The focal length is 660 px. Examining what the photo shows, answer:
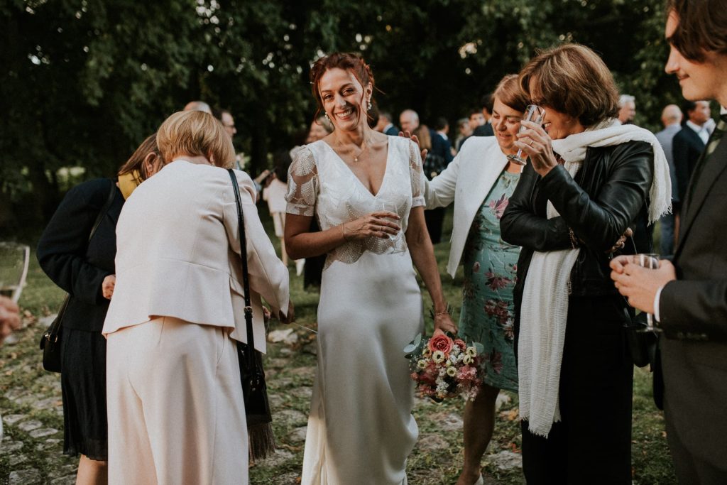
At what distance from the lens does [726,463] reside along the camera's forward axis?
178cm

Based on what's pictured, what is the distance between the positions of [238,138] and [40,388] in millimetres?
15598

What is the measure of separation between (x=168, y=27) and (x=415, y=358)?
12.8 m

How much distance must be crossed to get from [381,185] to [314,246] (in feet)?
1.48

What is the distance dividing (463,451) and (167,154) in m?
2.77

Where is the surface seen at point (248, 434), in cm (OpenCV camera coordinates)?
(-52, 87, 300)

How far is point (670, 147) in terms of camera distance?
9.77m

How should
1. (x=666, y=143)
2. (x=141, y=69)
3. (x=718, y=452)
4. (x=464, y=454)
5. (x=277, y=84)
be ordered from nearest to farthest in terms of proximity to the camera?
(x=718, y=452) → (x=464, y=454) → (x=666, y=143) → (x=141, y=69) → (x=277, y=84)

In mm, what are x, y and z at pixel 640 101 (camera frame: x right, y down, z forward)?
(6911, -3513, 16609)

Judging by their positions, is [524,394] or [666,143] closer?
[524,394]

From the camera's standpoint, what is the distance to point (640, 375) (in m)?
5.77

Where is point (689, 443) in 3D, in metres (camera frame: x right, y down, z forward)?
(0.92, 0.57, 1.87)

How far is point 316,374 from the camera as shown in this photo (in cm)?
327

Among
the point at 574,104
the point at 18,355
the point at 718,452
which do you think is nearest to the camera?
the point at 718,452

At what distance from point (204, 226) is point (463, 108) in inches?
750

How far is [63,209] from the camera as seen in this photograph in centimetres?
304

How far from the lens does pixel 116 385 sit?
2652 mm

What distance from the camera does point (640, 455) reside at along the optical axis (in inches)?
169

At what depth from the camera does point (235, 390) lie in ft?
8.99

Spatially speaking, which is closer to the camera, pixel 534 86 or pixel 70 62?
pixel 534 86

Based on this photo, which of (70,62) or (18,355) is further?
(70,62)

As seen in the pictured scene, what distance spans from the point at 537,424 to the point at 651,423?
2498 mm

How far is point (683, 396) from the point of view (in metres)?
1.88
